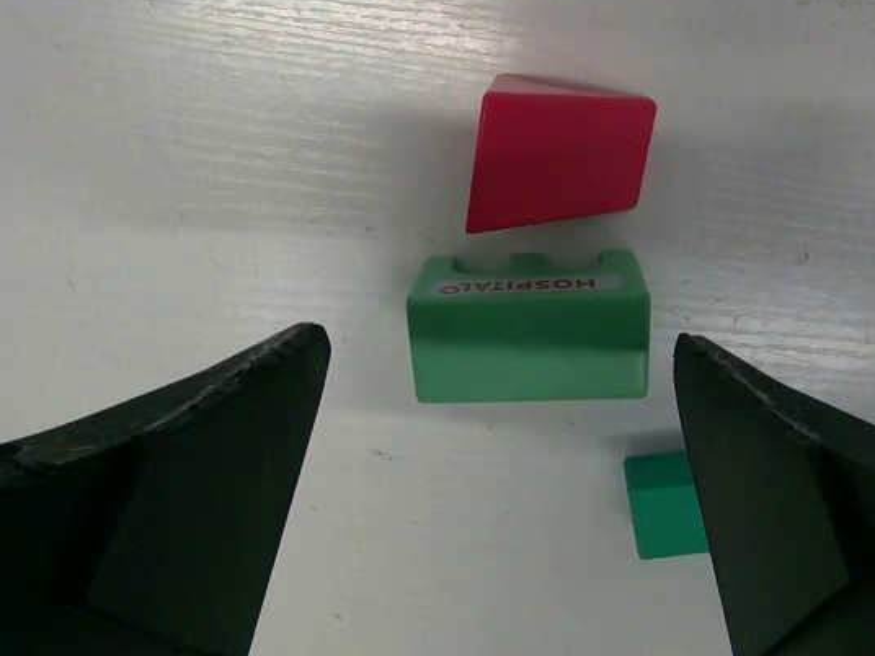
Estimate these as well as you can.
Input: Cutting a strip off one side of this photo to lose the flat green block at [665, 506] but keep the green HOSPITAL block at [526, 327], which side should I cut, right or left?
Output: Right.
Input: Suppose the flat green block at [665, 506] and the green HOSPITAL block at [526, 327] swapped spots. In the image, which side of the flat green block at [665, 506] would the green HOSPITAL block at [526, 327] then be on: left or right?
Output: Right.
